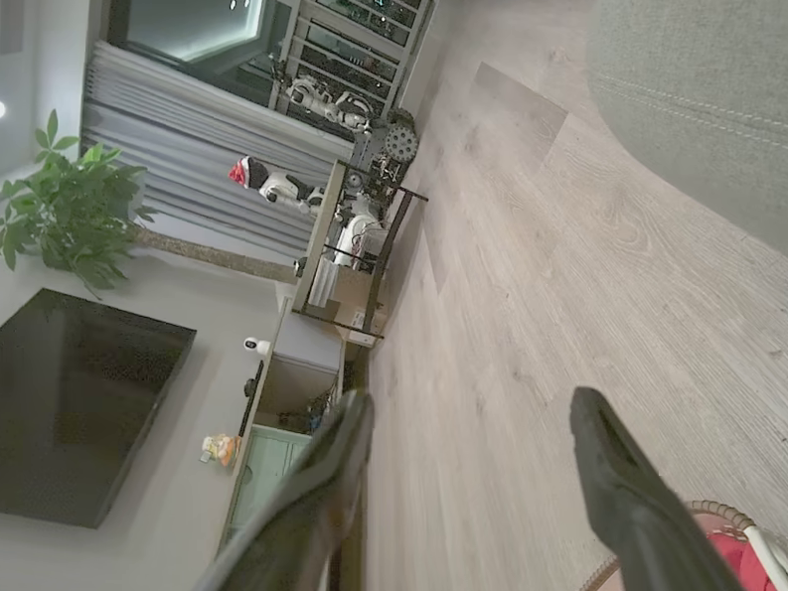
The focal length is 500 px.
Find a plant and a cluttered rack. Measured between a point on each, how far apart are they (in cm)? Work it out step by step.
Plant: pixel (72, 217), depth ≈ 311.4 cm
Cluttered rack: pixel (359, 226), depth ≈ 325.7 cm
Gap across the image ≈ 180.3 cm
Depth gap = 325.7 − 311.4 = 14.3 cm
Distance = √(gap across the image² + depth gap²) = √(180.3² + 14.3²) = 180.9 cm
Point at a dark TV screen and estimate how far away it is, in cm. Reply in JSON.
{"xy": [32, 405], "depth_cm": 208.2}
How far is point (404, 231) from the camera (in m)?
2.809
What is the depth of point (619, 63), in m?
0.369
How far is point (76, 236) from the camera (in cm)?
306.6
